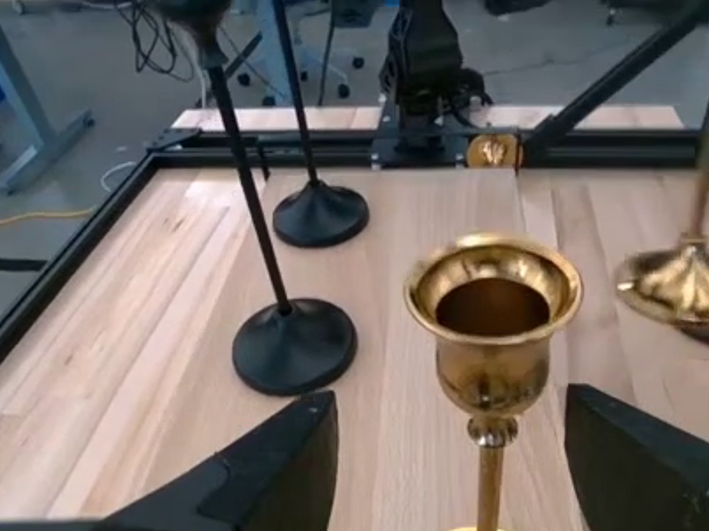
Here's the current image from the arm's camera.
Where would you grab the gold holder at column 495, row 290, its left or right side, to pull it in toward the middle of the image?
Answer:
left
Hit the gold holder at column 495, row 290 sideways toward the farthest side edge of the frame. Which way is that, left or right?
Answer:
left
